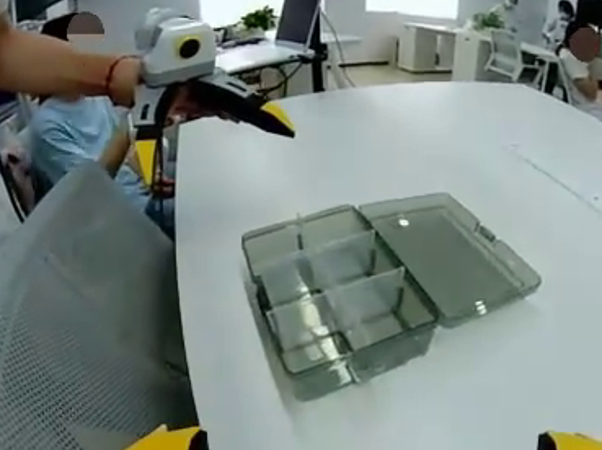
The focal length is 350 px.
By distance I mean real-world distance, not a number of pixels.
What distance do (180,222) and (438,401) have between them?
1.237 feet

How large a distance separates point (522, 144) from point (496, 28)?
13.170 feet

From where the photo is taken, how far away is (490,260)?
28.9 centimetres

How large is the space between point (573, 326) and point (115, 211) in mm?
475

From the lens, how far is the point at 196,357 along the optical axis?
272 millimetres

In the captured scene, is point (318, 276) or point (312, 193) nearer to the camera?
point (318, 276)

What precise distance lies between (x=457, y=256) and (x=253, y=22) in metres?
3.39

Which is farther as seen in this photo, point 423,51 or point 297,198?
point 423,51

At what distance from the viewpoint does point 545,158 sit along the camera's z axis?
1.671 ft

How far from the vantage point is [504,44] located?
269.7 centimetres

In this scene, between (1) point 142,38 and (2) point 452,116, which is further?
(2) point 452,116

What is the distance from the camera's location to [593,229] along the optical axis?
342 mm

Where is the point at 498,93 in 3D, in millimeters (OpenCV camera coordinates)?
(573, -433, 885)

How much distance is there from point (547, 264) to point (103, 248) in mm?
457

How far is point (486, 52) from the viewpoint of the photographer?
3.03 metres

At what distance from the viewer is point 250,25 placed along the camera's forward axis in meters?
2.95

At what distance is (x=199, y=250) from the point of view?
39.3 cm

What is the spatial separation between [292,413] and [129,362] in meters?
0.14

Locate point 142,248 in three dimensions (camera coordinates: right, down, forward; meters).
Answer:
(-0.177, 0.019, 0.356)

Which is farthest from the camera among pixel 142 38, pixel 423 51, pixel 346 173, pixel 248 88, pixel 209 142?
pixel 423 51

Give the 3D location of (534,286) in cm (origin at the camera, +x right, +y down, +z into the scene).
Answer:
(19.8, 4.7, 24.3)

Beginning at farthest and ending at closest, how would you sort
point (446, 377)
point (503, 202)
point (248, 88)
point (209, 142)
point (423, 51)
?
point (423, 51)
point (209, 142)
point (503, 202)
point (248, 88)
point (446, 377)

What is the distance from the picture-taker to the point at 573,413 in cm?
17.1
